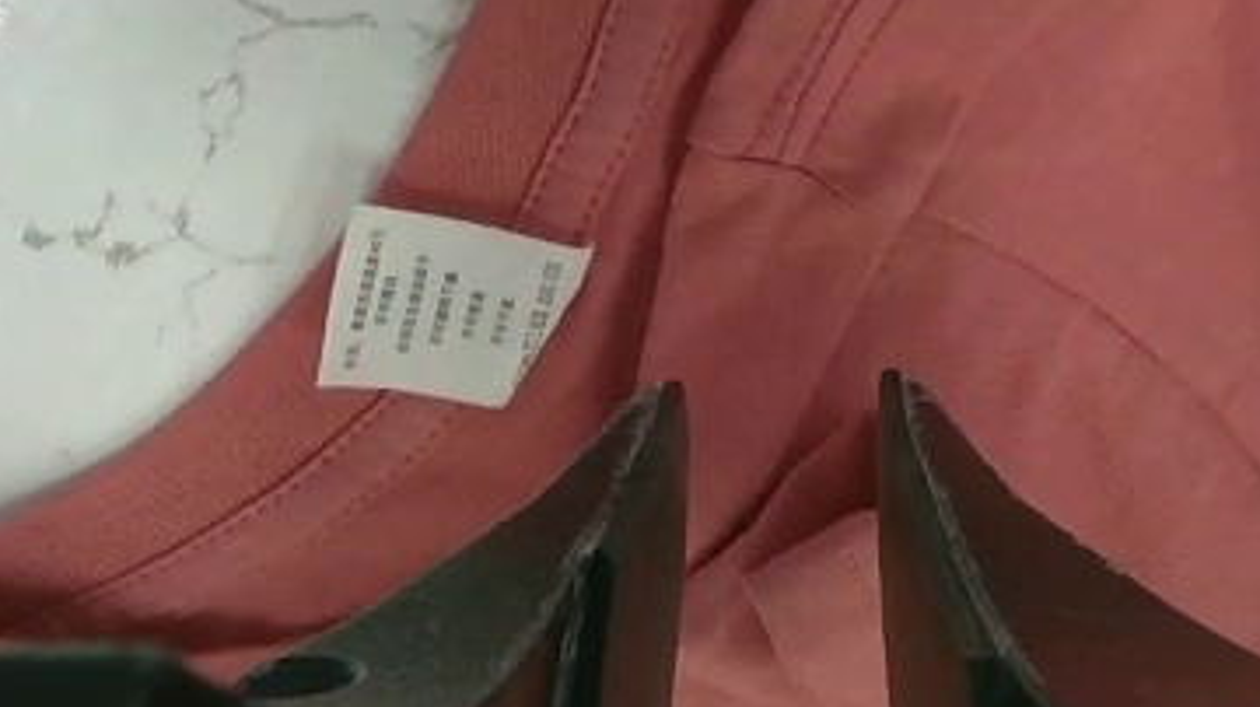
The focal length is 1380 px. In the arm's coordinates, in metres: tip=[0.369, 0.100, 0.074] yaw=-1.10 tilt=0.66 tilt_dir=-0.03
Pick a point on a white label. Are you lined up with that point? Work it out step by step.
White label: at (456, 309)
Spot straight below the gripper: (652, 273)
Error right in the picture ≈ -0.028 m
Error up in the picture ≈ -0.002 m
Picture right, in the arm's axes = (cos(yaw), sin(yaw)) = (cos(-1.10), sin(-1.10)) = (0.454, -0.891)
Picture up, in the arm's axes = (-sin(yaw), cos(yaw)) = (0.891, 0.454)
Move = error right × picture right + error up × picture up = -0.028 × (0.454, -0.891) + (-0.002) × (0.891, 0.454) = (-0.014, 0.024) m
Target = tip + move = (0.369, 0.100) + (-0.014, 0.024) = (0.355, 0.124) m
Distance to move = √((-0.014)² + 0.024²) = 0.028 m
Lined up (within 0.02 m)? 0.028 ≥ 0.02, so no
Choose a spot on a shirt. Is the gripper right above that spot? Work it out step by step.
Shirt: at (1121, 103)
Spot straight below the gripper: (652, 273)
Error right in the picture ≈ 0.076 m
Error up in the picture ≈ 0.019 m
Picture right, in the arm's axes = (cos(yaw), sin(yaw)) = (cos(-1.10), sin(-1.10)) = (0.454, -0.891)
Picture up, in the arm's axes = (-sin(yaw), cos(yaw)) = (0.891, 0.454)
Move = error right × picture right + error up × picture up = 0.076 × (0.454, -0.891) + 0.019 × (0.891, 0.454) = (0.051, -0.059) m
Target = tip + move = (0.369, 0.100) + (0.051, -0.059) = (0.420, 0.041) m
Distance to move = √(0.051² + (-0.059)²) = 0.078 m
Lined up (within 0.02 m)? 0.078 ≥ 0.02, so no
